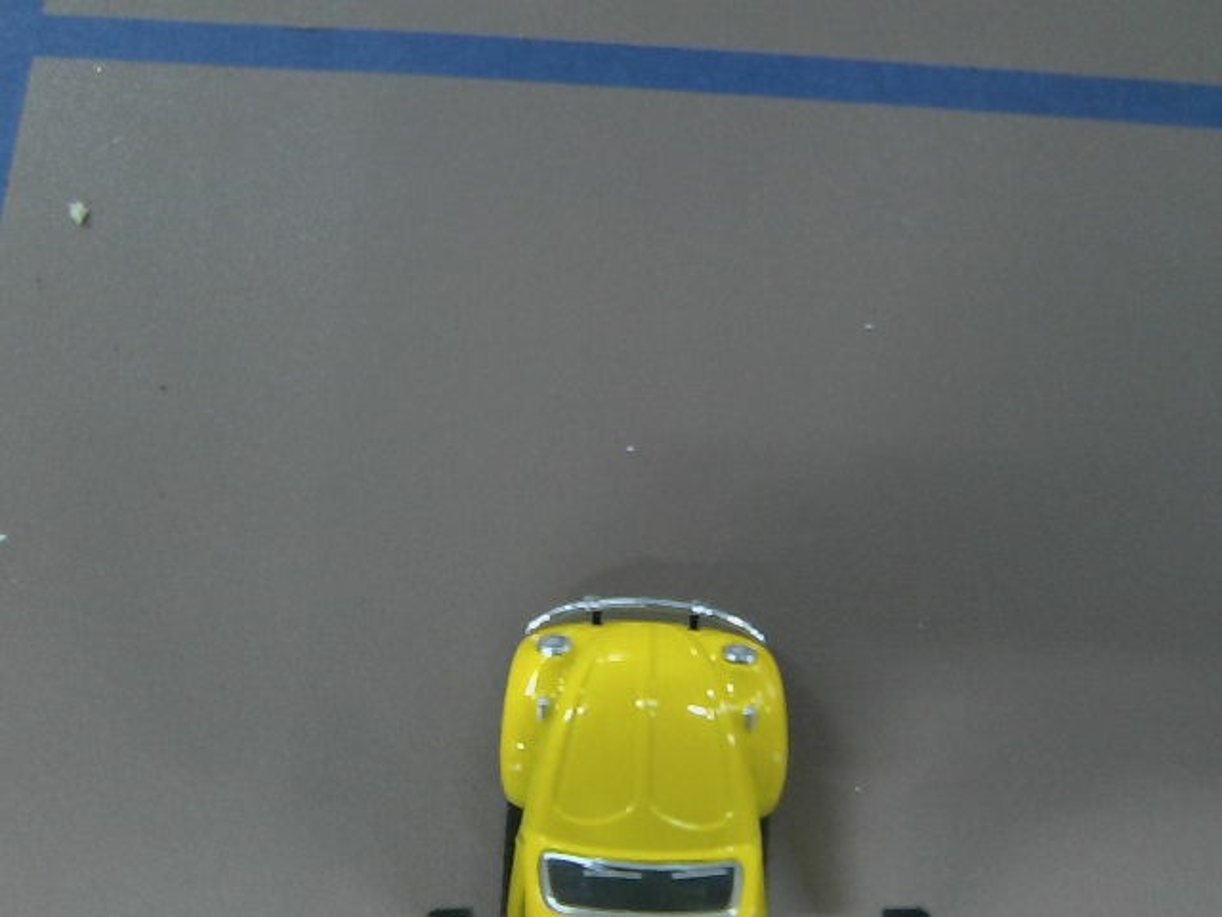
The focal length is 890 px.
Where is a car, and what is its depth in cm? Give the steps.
Pixel: (642, 717)
Edge pixels: (501, 756), (787, 756)
Apparent size = 787 − 501 = 286 px
Physical size ≈ 4.8 cm
Depth = focal length × physical size / apparent size = 890 × 4.8 / 286 = 14.9 cm
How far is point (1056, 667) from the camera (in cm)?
16.8
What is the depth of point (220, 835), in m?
0.16
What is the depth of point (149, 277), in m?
0.18
